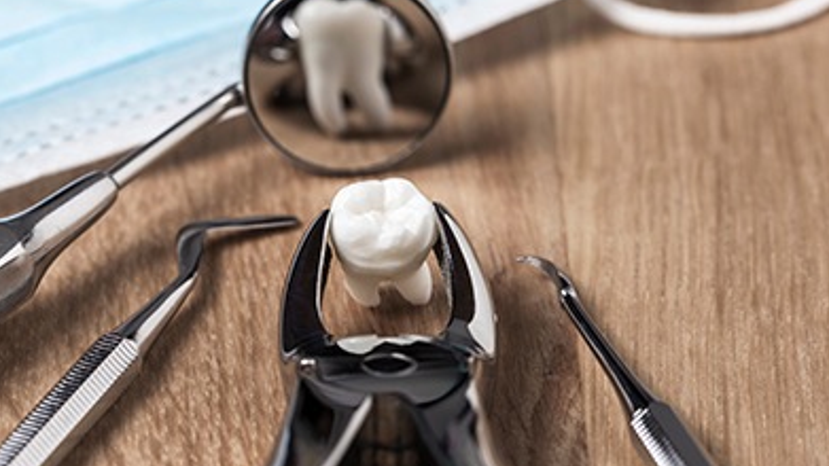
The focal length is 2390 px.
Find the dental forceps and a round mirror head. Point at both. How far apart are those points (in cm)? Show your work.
Dental forceps: at (386, 405), depth ≈ 23.5 cm
Round mirror head: at (346, 70), depth ≈ 29.2 cm
Difference in the image plane ≈ 3.6 cm
Depth difference = 29.2 - 23.5 = 5.7 cm
Straight-line distance = √(difference in the image plane² + depth difference²) = √(3.6² + 5.7²) = 6.7 cm
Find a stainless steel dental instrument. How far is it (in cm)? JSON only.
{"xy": [85, 390], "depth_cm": 24.8}
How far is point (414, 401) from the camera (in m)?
0.235
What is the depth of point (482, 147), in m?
0.296
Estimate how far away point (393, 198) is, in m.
0.261
